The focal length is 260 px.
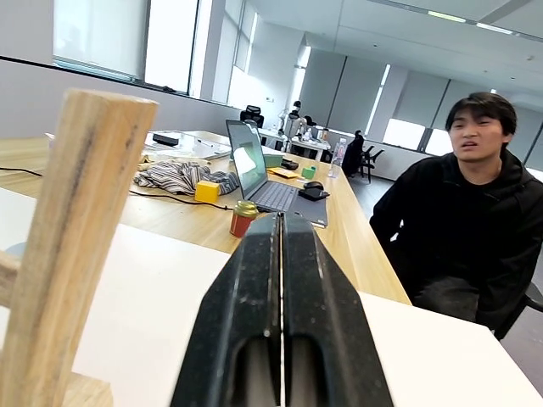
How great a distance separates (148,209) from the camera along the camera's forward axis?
0.593 metres

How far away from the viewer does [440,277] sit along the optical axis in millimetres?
960

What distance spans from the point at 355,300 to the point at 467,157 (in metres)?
1.034

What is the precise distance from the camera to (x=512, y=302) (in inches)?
33.99

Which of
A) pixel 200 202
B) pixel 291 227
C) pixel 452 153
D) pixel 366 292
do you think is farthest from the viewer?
pixel 452 153

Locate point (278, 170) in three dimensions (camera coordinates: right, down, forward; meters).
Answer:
(0.008, -0.223, 1.407)

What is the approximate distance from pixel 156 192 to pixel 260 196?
330 millimetres

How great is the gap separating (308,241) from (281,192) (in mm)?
944

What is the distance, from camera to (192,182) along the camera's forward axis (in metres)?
0.741

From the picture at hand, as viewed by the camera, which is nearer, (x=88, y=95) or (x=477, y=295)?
(x=88, y=95)

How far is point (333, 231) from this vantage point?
2.530 feet

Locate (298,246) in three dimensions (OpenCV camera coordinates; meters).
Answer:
(0.006, 0.010, 0.071)

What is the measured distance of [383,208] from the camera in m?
1.079

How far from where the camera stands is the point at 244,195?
2.511 feet

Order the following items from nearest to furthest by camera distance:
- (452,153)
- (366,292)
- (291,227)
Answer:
(291,227), (366,292), (452,153)

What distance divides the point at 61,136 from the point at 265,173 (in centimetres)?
100.0

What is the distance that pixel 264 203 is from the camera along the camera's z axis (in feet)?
2.629

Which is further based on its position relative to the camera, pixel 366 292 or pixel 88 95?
pixel 366 292

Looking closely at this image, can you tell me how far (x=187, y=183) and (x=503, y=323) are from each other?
3.763ft

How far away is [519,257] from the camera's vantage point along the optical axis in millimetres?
841

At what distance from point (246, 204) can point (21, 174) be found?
0.546 m

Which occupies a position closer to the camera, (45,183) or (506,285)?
(45,183)

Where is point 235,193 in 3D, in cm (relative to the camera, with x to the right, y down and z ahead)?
(-14.0, -5.6, 85.7)
